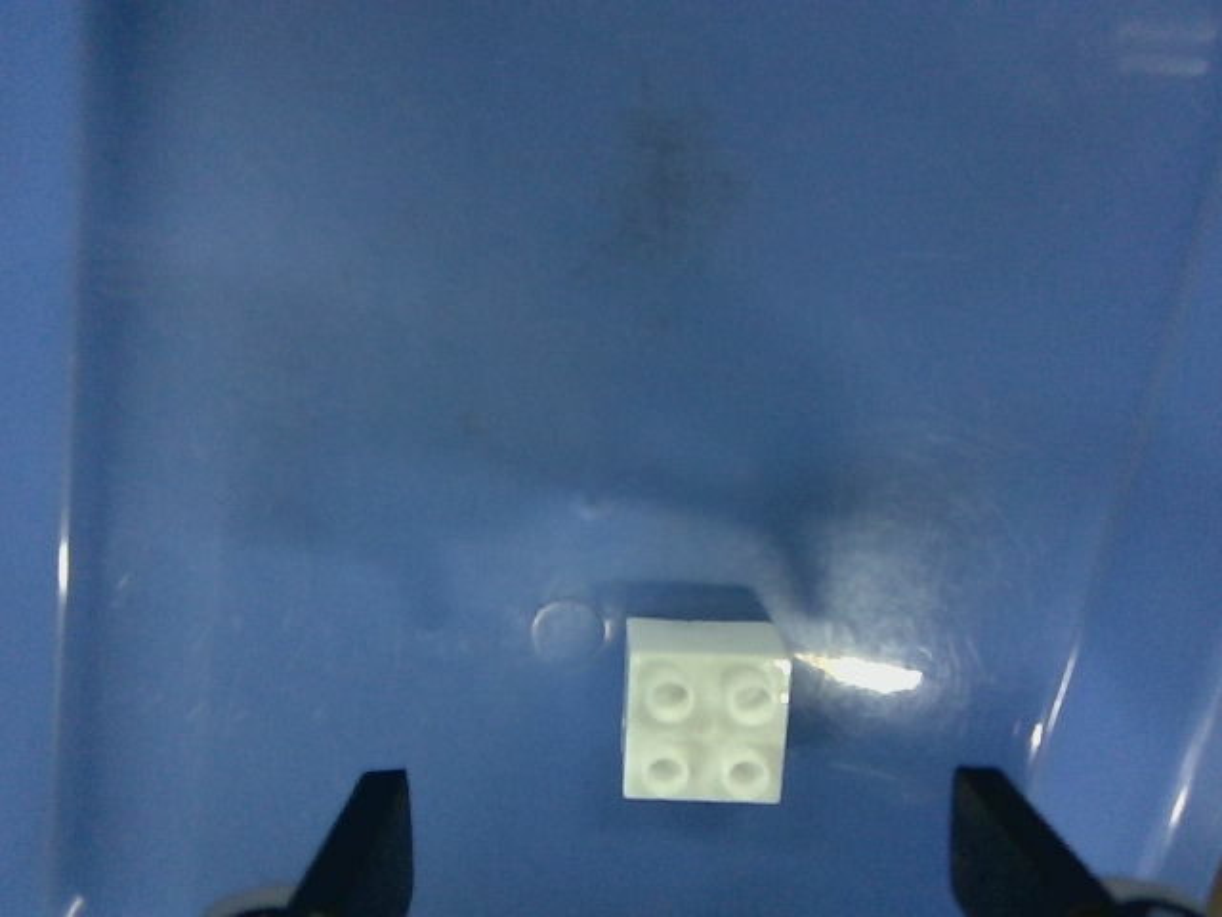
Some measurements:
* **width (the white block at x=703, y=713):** 1.3 in
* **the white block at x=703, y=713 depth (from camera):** 6.8 in
